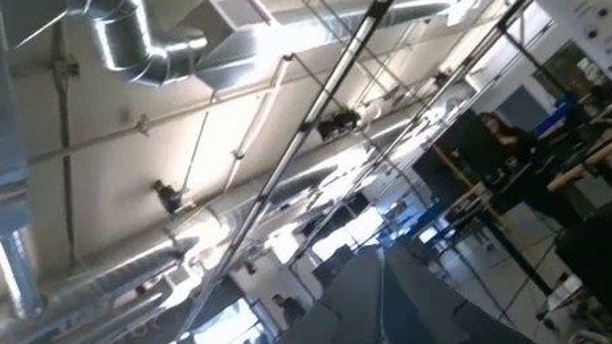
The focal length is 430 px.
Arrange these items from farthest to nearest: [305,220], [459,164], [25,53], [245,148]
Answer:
[305,220], [245,148], [459,164], [25,53]

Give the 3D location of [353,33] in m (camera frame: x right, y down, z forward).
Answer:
(0.357, -1.027, 3.212)

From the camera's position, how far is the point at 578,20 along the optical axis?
3525 millimetres

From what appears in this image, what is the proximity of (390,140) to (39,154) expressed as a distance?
3.75 m

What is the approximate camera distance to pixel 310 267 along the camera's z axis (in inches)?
208.38

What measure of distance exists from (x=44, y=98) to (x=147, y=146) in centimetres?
106.1

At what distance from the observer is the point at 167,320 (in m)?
5.21

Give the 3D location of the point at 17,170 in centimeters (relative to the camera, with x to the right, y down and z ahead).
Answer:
(-159.0, -0.7, 249.1)

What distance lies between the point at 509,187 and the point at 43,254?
12.985 ft

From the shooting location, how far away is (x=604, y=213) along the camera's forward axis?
2.02 m

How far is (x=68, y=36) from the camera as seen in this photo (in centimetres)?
250.3

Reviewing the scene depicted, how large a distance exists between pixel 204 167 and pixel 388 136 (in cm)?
232.7

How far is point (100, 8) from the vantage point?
1.98 m

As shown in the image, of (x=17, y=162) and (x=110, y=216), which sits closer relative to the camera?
(x=17, y=162)

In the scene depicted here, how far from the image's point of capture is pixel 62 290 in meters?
4.19

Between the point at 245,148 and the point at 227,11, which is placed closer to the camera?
the point at 227,11

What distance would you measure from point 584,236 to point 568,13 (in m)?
2.43

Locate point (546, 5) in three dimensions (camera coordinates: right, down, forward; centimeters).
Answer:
(213.8, -147.8, 368.6)

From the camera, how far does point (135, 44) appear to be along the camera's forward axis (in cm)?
223.2

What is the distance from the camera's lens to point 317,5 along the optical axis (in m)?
3.21

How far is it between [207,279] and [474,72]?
154.83 inches

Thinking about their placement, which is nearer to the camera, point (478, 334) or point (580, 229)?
point (478, 334)

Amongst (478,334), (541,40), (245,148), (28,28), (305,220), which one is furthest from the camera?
(305,220)
